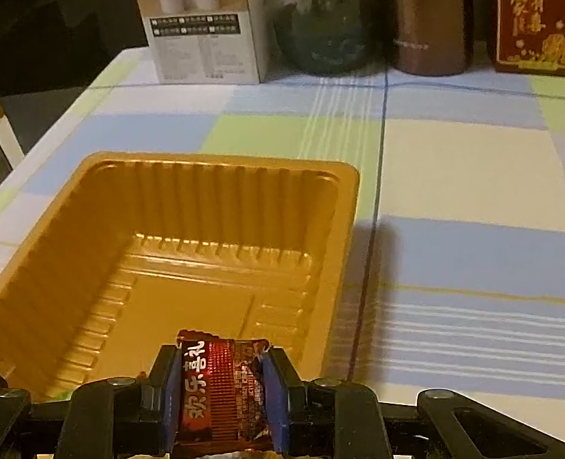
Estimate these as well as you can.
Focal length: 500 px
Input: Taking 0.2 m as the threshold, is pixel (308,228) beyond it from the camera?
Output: yes
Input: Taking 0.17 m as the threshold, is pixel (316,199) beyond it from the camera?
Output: yes
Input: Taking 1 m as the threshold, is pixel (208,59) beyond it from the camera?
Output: no
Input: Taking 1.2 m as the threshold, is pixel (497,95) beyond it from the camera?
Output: no
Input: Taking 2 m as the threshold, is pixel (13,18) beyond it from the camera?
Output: no
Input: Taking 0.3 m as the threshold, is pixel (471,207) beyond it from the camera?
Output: yes
